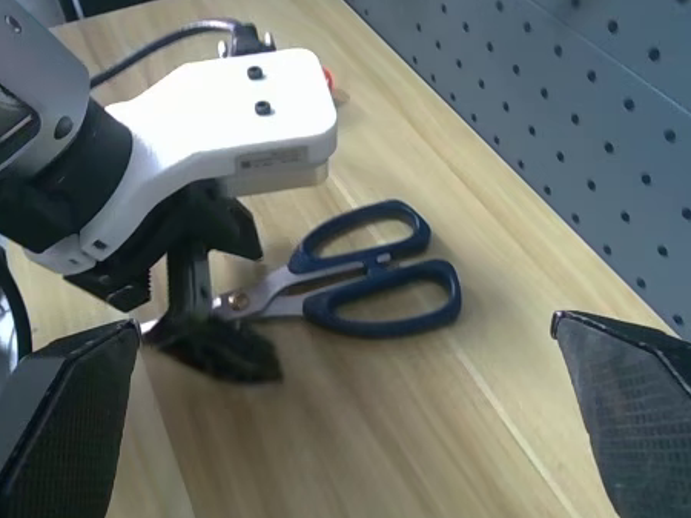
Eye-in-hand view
From this vantage point, how far off is the spot at (513, 437)?
Options: 3.1 inches | 11.3 inches | 5.9 inches
11.3 inches

From this vantage point, how far off is the spot at (238, 0)?
Options: 36.5 inches | 22.0 inches
22.0 inches

From this vantage point, how far off is the spot at (186, 174)?
Options: 4.7 inches | 8.6 inches
8.6 inches

From this vantage point, how far off is the spot at (409, 461)?
Options: 10.9 inches | 5.4 inches
10.9 inches

From this vantage point, how far off is the spot at (599, 326)?
Options: 3.8 inches | 0.9 inches | 1.9 inches
3.8 inches

From this vantage point, how far off is the spot at (174, 455)?
Options: 11.0 inches | 5.6 inches
11.0 inches

